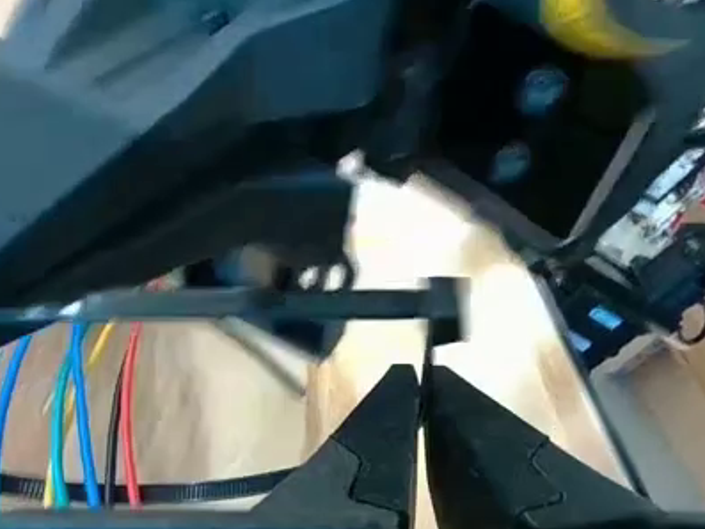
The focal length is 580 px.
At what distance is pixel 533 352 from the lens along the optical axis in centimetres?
40.1

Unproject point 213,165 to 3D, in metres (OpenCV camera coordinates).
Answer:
(-0.023, -0.017, 0.098)

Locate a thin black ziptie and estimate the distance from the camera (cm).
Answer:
(173, 489), 17.2 cm

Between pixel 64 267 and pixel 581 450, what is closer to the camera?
pixel 64 267

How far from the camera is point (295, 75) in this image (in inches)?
3.76

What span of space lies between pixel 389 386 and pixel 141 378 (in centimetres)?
12.8

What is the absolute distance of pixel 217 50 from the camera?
0.291 ft

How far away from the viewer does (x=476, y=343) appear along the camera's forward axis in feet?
1.171

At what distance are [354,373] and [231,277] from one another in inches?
4.15

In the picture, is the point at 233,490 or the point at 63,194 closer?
the point at 63,194

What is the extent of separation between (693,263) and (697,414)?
82.54 inches

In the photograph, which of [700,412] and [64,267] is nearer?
[64,267]

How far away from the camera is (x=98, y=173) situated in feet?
0.260

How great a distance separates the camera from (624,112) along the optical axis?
0.351ft

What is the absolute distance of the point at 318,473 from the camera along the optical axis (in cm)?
6.3

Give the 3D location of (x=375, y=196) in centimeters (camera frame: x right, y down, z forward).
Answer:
(1.7, -4.9, 42.3)

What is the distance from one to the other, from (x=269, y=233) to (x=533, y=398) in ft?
0.926

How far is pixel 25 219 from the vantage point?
0.075 meters
